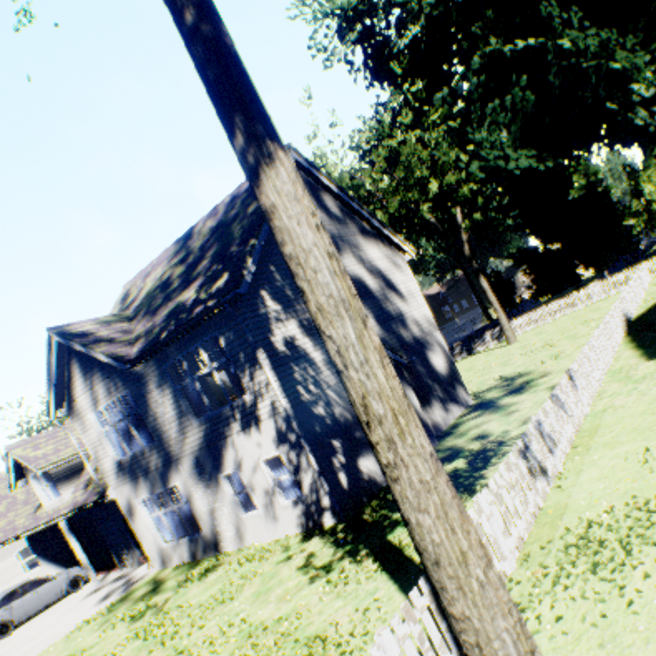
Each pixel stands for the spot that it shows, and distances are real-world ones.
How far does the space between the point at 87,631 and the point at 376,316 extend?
1383cm

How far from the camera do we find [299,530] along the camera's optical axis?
614 inches

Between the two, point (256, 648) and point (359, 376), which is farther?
point (256, 648)

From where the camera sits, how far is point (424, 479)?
5.33 m

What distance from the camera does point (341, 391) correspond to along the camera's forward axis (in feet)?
54.0

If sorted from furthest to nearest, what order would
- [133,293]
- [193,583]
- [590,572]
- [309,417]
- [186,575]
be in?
1. [133,293]
2. [186,575]
3. [193,583]
4. [309,417]
5. [590,572]

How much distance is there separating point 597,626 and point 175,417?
1452 centimetres

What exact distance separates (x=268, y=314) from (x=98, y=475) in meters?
12.0

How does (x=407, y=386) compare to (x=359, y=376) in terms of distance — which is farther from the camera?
(x=407, y=386)

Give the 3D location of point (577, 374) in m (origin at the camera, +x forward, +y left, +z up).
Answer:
(13.46, -6.72, -1.25)

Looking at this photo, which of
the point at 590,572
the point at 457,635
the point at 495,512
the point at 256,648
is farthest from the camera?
the point at 256,648

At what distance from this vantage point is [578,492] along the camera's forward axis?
8.85 metres

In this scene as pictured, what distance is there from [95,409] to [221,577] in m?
8.16

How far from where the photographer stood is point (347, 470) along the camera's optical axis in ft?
49.9

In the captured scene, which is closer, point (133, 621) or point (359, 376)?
point (359, 376)

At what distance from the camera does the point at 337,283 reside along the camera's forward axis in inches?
224

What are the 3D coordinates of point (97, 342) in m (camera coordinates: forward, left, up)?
(18.52, 7.30, -0.64)

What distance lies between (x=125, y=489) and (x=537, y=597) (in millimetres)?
17340

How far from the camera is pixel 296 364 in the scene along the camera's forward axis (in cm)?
1555

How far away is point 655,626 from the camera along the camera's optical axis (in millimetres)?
4878

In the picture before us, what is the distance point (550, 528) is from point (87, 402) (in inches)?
675

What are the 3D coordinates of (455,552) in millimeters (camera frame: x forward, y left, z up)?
(5223, -1347, -2369)

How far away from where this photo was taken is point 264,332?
598 inches
